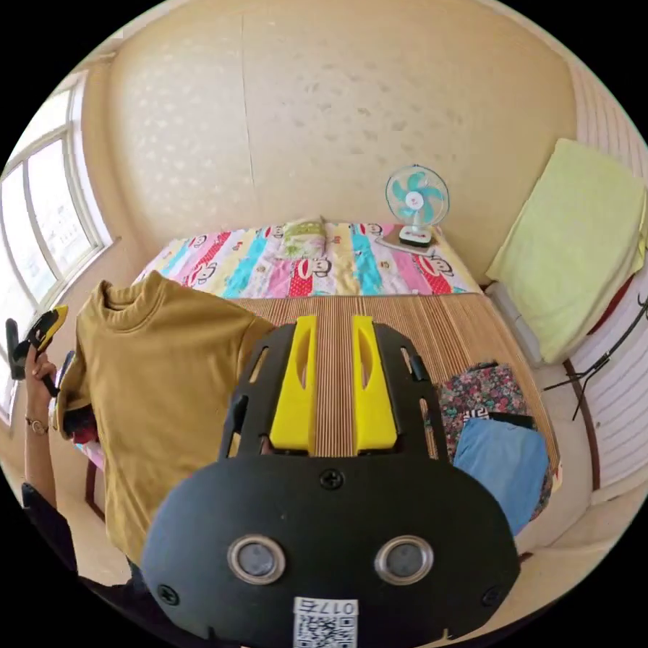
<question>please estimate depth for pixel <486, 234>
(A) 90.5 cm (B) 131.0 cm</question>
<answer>B</answer>
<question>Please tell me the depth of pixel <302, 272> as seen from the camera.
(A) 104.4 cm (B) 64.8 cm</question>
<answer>A</answer>
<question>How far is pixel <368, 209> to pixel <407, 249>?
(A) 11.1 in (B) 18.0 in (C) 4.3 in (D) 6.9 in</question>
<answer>B</answer>
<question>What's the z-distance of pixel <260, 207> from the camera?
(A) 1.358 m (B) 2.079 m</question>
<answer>A</answer>
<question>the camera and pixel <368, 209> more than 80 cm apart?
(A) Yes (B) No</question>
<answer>A</answer>
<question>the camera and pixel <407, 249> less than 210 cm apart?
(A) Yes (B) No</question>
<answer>A</answer>
